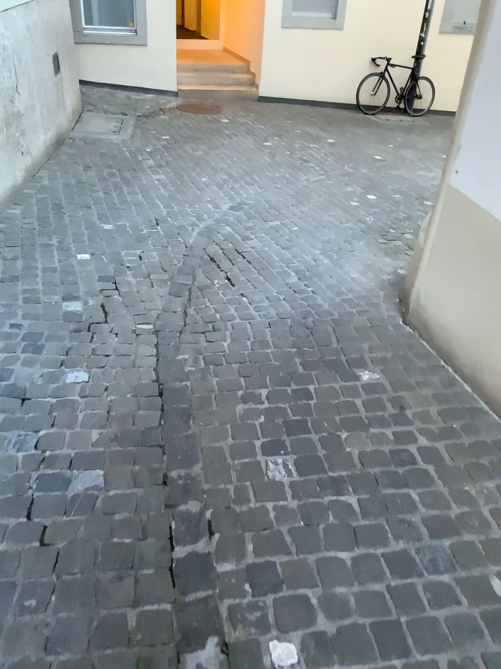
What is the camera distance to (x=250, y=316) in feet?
9.71

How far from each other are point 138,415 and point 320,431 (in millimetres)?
713

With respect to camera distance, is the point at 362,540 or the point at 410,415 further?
the point at 410,415

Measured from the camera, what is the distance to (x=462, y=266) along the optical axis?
237 cm

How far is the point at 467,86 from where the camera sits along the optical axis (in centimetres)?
230

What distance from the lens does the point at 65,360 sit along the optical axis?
2.47 meters

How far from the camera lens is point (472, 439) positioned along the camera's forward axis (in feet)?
6.83

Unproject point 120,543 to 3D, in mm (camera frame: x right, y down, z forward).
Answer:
(-379, 632, 1624)

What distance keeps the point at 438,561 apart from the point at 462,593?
0.34 ft

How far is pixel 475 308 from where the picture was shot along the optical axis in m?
2.31

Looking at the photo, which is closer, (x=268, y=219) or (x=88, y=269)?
(x=88, y=269)

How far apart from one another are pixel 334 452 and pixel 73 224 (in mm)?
2776

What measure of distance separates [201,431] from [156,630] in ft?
2.60

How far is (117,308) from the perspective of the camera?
2.96 meters

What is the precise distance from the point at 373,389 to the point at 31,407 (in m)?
1.40

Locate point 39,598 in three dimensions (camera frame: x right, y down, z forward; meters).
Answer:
(-0.55, 0.71, 1.46)

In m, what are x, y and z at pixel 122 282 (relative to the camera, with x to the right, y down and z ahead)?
(-0.74, -0.26, 3.26)

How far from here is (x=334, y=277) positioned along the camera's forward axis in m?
3.47

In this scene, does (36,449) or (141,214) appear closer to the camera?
(36,449)

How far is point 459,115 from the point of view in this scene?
7.71 ft

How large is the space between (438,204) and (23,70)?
11.8 feet

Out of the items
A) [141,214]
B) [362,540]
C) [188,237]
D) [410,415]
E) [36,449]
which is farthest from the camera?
[141,214]

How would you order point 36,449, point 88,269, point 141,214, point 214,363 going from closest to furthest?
point 36,449 → point 214,363 → point 88,269 → point 141,214
